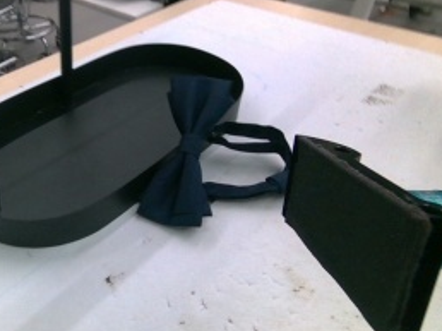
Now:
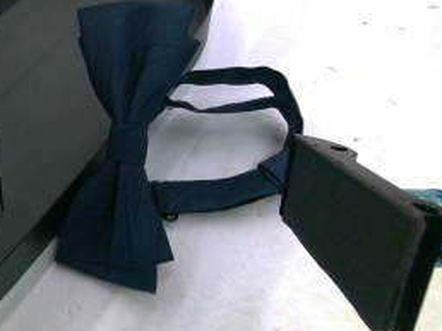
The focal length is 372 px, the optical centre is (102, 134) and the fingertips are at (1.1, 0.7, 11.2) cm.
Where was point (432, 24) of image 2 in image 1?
[380, 130]
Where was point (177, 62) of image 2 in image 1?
[222, 107]
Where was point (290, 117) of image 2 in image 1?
[286, 156]
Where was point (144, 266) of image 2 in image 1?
[195, 211]
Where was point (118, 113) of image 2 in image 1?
[188, 127]
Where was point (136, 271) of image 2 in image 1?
[189, 214]
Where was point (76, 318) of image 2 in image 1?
[147, 244]
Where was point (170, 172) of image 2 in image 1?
[211, 179]
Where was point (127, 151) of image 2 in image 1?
[191, 146]
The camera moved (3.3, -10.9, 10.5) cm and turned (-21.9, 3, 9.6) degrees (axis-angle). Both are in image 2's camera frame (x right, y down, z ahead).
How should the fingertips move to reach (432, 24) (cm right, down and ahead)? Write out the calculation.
In image 1: (380, 130)
Lens distortion: small
Without the rotation = (380, 130) rotated by (21.9, -3, -9.6) degrees = (361, -67)
Disparity in y = -67 - 24 = -91 px
Pixels from centre = -67 - 134 = -201 px
Depth = (focal length * move down - pixels from centre * move ahead) / disparity = (372 * (-10.9) - (-201) * 10.5) / (-91) = (-4054.8 - (-2110.5)) / (-91) = -1944.3 / (-91) = 21.4 cm
Right of the camera ~ 19.2 cm
Down from the camera ~ -6.3 cm
Offset = (right, down, depth) - fingertips = (19.2, -6.3, 21.4) - (1.1, 0.7, 11.2) = (18.1, -7.0, 10.2) cm
Between the fingers? no
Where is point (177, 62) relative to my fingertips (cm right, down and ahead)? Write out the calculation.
In image 1: (222, 107)
Lens distortion: small
Without the rotation = (222, 107) rotated by (21.9, -3, -9.6) degrees = (194, -67)
Disparity in y = -67 - 62 = -129 px
Pixels from centre = -67 - 134 = -201 px
Depth = (focal length * move down - pixels from centre * move ahead) / disparity = (372 * (-10.9) - (-201) * 10.5) / (-129) = (-4054.8 - (-2110.5)) / (-129) = -1944.3 / (-129) = 15.1 cm
Right of the camera = (x - centre x) * depth / focal length = (177 - 102) * 15.1 / 372 = 3.0 cm
Down from the camera = (y - centre y) * depth / focal length = (62 - 134) * 15.1 / 372 = -2.9 cm
Offset = (right, down, depth) - fingertips = (3.0, -2.9, 15.1) - (1.1, 0.7, 11.2) = (1.9, -3.6, 3.9) cm
Between the fingers? no
